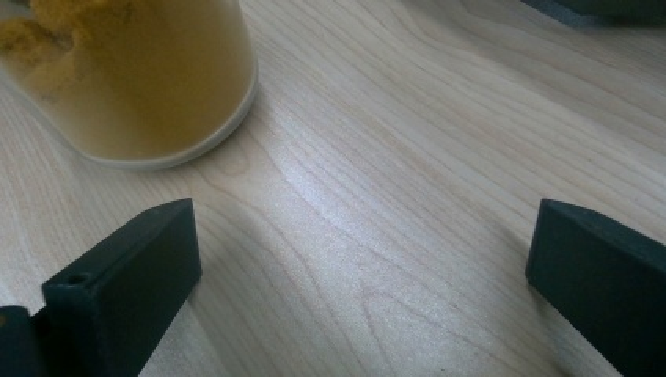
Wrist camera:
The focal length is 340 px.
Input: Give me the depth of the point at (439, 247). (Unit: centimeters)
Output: About 8.5 centimeters from the camera.
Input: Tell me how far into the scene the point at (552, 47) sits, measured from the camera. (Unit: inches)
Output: It's 4.6 inches away.
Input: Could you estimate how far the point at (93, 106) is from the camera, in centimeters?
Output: Roughly 7.2 centimeters.
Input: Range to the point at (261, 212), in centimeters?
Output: 9.0 centimeters from the camera.
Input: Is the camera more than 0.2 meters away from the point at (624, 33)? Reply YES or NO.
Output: NO
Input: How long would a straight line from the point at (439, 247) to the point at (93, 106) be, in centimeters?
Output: 8.4 centimeters
